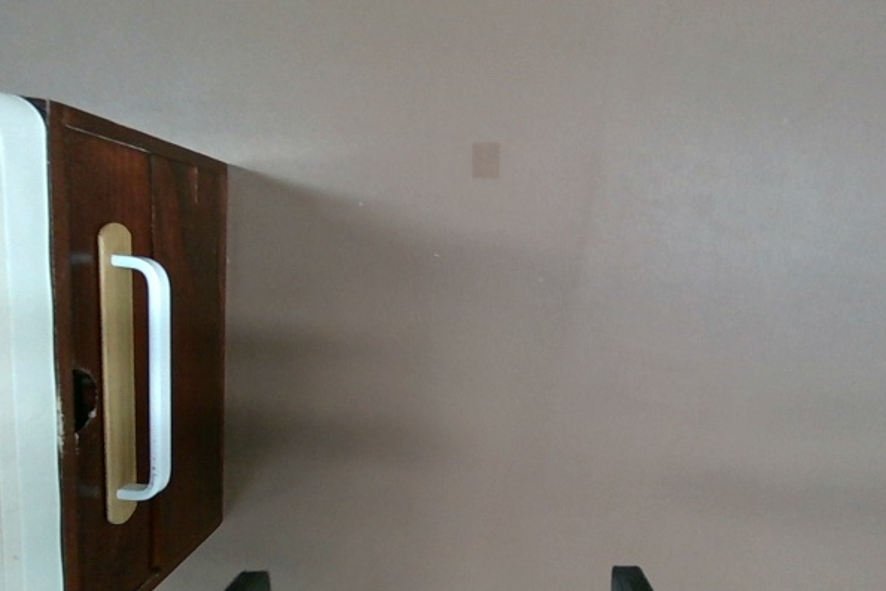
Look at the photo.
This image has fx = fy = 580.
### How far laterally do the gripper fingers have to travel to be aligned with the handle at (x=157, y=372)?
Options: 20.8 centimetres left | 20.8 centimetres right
20.8 centimetres left

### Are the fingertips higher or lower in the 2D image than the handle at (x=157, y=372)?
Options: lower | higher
lower

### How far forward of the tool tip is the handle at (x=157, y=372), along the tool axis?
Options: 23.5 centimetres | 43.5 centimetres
23.5 centimetres

